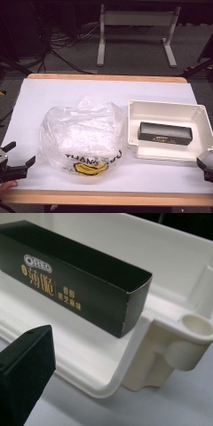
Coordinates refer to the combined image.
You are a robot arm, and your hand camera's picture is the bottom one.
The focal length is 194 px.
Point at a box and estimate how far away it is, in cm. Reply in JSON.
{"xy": [66, 279], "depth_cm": 18.6}
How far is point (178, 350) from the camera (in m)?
0.094
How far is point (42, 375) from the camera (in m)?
0.081
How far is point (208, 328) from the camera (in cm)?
9.5
